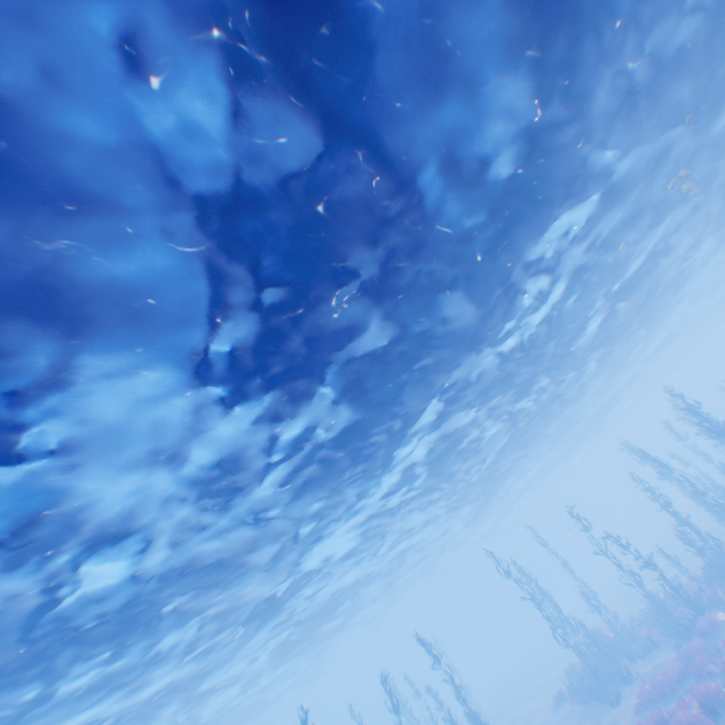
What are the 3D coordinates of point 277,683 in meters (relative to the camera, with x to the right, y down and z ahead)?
(-8.47, 32.17, 36.71)

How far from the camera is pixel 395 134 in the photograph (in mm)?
6823

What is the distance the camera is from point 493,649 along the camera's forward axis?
70.0 m

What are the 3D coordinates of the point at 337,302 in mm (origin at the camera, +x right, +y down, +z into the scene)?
(-590, -1407, 8676)

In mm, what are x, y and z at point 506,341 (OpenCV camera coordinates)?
(6098, -865, 15449)

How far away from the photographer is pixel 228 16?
15.1 ft

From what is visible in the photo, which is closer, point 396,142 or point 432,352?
point 396,142

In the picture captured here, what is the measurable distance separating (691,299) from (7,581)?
43.5 meters

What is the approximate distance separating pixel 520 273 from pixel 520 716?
32584 mm

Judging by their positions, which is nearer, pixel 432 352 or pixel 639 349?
pixel 432 352

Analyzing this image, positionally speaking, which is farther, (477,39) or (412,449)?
(412,449)

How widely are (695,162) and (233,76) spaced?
18384mm

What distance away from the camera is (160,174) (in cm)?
523

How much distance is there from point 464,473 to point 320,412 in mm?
17666

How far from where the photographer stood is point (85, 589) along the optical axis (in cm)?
1021

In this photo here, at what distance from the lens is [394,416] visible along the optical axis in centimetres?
1402

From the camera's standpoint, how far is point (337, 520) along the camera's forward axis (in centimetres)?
1758

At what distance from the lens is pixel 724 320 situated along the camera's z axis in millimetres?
52614

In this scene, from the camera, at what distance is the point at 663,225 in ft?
55.6

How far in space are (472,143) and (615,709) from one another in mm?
25183

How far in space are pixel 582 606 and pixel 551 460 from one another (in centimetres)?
1673

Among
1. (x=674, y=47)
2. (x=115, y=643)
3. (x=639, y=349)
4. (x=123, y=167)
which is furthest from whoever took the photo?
(x=639, y=349)

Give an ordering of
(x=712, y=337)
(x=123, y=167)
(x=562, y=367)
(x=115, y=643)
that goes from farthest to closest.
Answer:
1. (x=712, y=337)
2. (x=562, y=367)
3. (x=115, y=643)
4. (x=123, y=167)
